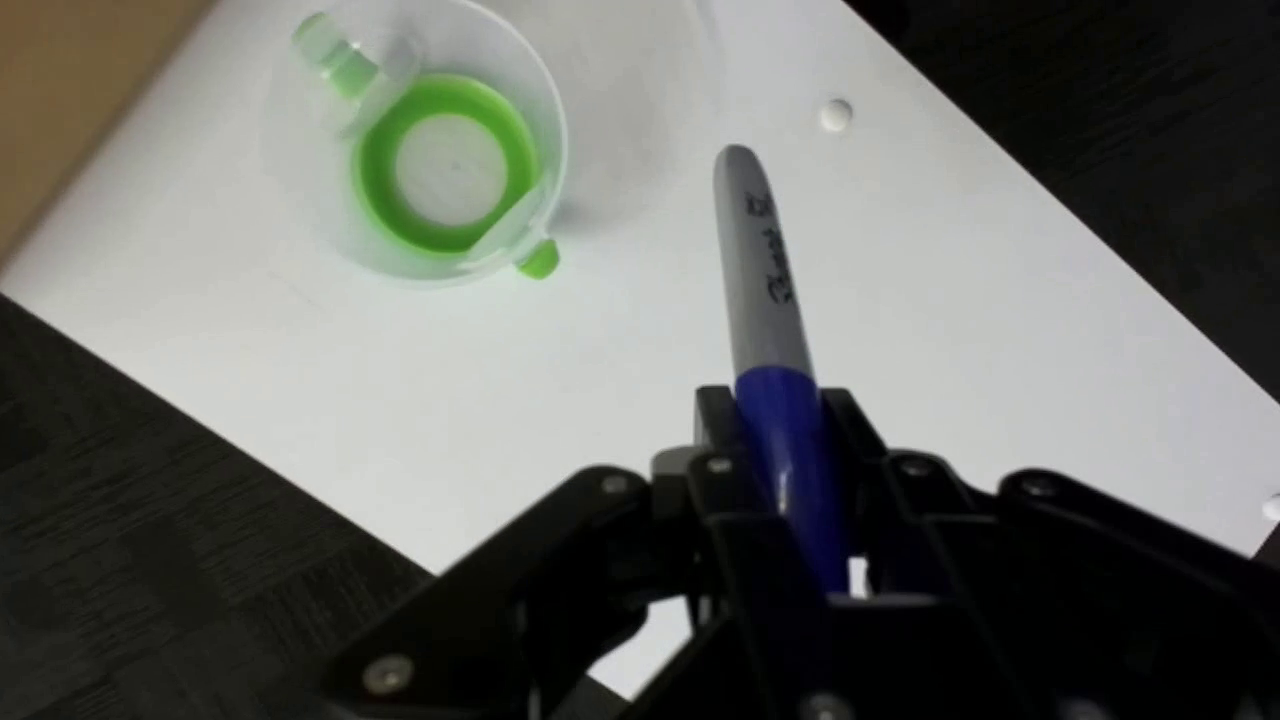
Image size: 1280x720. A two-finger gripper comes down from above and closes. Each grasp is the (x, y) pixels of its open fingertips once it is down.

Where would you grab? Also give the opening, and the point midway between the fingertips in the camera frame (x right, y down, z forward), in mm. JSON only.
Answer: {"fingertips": [[485, 287], [575, 226]], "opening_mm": 44, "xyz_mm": [-47, -43, 299]}

